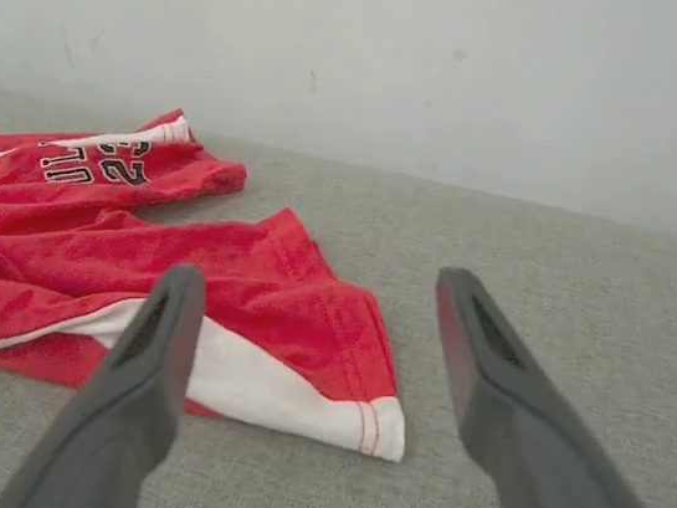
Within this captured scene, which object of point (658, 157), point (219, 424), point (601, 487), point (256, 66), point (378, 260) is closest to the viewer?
point (601, 487)

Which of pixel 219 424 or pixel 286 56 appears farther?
pixel 286 56

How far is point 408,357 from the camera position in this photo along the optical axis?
272 millimetres

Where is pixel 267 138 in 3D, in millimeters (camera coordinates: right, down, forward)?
(-69, -115, 603)

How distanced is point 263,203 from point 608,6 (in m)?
0.291

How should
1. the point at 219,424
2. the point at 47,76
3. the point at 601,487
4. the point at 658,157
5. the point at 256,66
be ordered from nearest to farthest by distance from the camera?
the point at 601,487 < the point at 219,424 < the point at 658,157 < the point at 256,66 < the point at 47,76

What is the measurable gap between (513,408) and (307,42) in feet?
1.632

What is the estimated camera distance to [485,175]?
0.553m

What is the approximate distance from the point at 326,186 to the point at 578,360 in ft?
0.620

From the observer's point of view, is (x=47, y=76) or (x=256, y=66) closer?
(x=256, y=66)

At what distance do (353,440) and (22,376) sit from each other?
136 mm

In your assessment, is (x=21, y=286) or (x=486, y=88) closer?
(x=21, y=286)

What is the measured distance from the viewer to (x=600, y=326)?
0.991ft

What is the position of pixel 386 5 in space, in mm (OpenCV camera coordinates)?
(39, -201, 493)

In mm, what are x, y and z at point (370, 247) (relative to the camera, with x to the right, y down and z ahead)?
(18, -4, 341)

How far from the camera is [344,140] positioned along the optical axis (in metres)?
0.577

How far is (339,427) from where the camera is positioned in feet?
0.749

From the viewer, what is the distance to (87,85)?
2.098 feet

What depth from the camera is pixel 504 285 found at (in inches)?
12.64

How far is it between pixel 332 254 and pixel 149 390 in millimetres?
253

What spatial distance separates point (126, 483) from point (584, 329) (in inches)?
10.54

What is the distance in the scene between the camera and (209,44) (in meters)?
0.565

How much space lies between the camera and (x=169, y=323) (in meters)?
0.091
